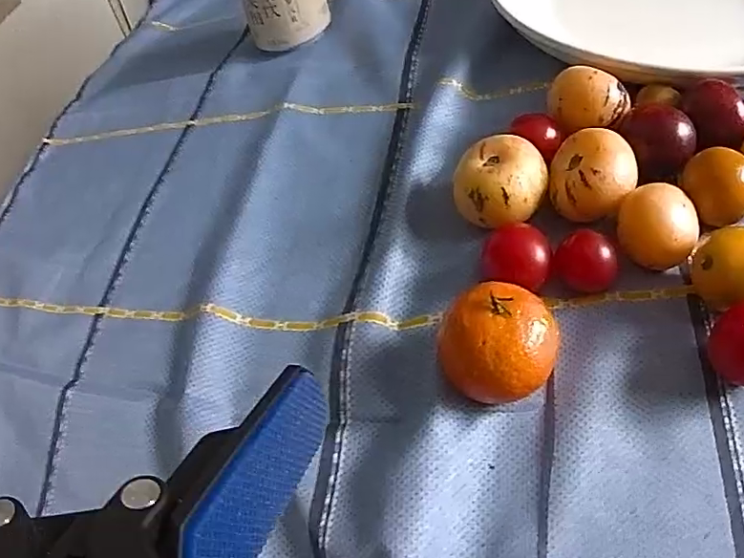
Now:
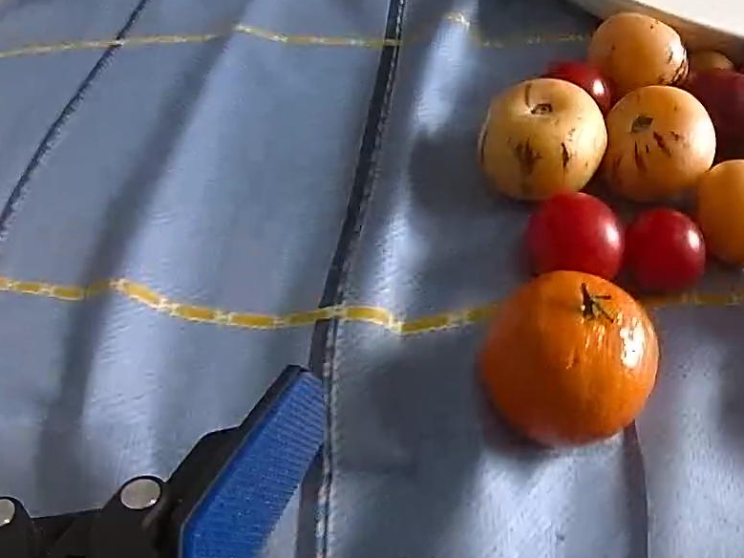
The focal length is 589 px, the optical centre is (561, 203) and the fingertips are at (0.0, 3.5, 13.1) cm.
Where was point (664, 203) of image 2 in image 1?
[592, 223]
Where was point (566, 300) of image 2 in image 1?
[481, 302]
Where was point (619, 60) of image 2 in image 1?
[565, 109]
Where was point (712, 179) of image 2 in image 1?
[627, 202]
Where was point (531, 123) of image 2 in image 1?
[480, 174]
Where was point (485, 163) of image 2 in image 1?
[456, 204]
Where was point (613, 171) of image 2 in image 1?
[554, 201]
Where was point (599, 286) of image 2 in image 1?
[509, 292]
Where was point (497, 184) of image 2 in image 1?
[467, 218]
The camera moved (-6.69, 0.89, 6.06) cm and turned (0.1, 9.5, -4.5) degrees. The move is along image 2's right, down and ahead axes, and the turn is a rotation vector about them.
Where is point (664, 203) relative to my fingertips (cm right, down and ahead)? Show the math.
In image 1: (592, 223)
Lens distortion: small
Corrected for the turn = (592, 223) rotated by (-0.1, -9.5, 4.5) degrees = (492, 223)
Shift in x = 492 − 664 = -172 px
Pixels from centre = 492 − 561 = -69 px
Depth = (focal length × move right − pixels from centre × move ahead) ÷ shift = (589 × (-6.69) − (-69) × 6.06) ÷ (-172) = (-3940.41 − (-418.14)) ÷ (-172) = -3522.27 ÷ (-172) = 20.5 cm
Right of the camera = (x − centre x) × depth ÷ focal length = (664 − 561) × 20.5 ÷ 589 = 3.6 cm
Down from the camera = (y − centre y) × depth ÷ focal length = (203 − 203) × 20.5 ÷ 589 = 0.0 cm
Offset = (right, down, depth) − fingertips = (3.6, 0.0, 20.5) − (0.0, 3.5, 13.1) = (3.6, -3.5, 7.4) cm
Between the fingers? no
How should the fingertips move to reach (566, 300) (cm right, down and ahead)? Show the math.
In image 1: (481, 302)
Lens distortion: small
Corrected for the turn = (481, 302) rotated by (-0.1, -9.5, 4.5) degrees = (370, 296)
Shift in x = 370 − 566 = -196 px
Pixels from centre = 370 − 561 = -191 px
Depth = (focal length × move right − pixels from centre × move ahead) ÷ shift = (589 × (-6.69) − (-191) × 6.06) ÷ (-196) = (-3940.41 − (-1157.46)) ÷ (-196) = -2782.95 ÷ (-196) = 14.2 cm
Right of the camera = (x − centre x) × depth ÷ focal length = (566 − 561) × 14.2 ÷ 589 = 0.1 cm
Down from the camera = (y − centre y) × depth ÷ focal length = (300 − 203) × 14.2 ÷ 589 = 2.3 cm
Offset = (right, down, depth) − fingertips = (0.1, 2.3, 14.2) − (0.0, 3.5, 13.1) = (0.1, -1.2, 1.1) cm
Between the fingers? maybe
